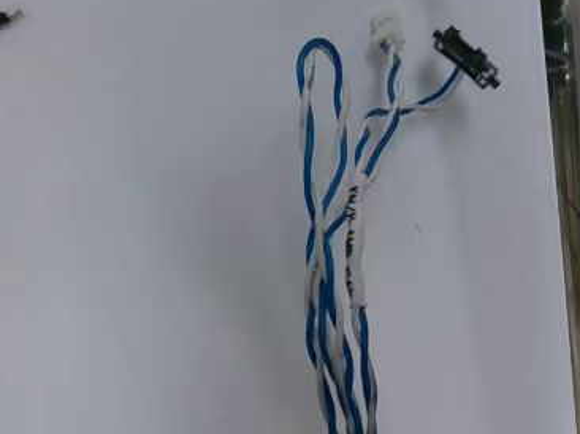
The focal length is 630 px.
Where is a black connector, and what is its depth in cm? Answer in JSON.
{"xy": [474, 64], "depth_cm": 13.0}
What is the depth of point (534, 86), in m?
0.132
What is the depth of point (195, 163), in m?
0.132
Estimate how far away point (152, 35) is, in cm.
12.4
